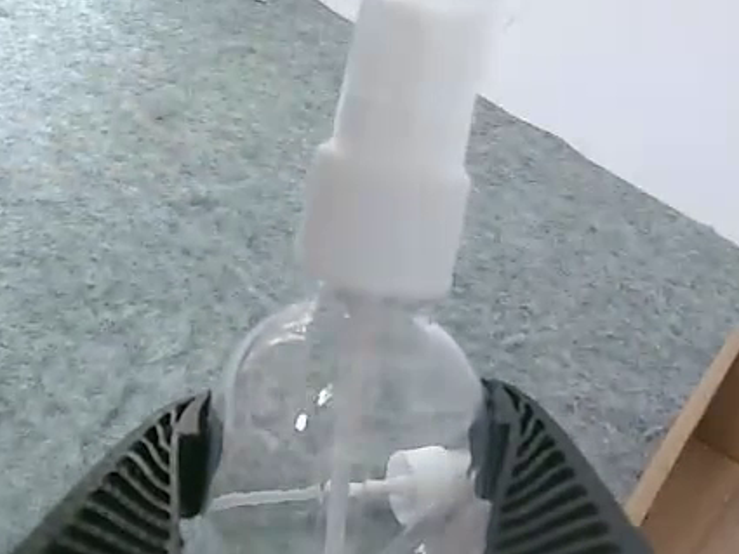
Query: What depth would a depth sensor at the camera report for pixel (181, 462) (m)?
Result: 0.112 metres.
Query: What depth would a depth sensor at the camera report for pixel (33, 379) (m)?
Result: 0.258 metres.
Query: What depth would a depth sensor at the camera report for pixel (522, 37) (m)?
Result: 0.491 metres.
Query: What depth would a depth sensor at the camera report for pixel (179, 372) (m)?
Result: 0.272 metres.
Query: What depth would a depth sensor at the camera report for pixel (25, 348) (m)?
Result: 0.267 metres.
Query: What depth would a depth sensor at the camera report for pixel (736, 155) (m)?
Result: 0.429 metres.
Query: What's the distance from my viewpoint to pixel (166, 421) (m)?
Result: 0.116 metres.
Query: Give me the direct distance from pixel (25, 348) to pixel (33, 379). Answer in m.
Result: 0.014 metres.
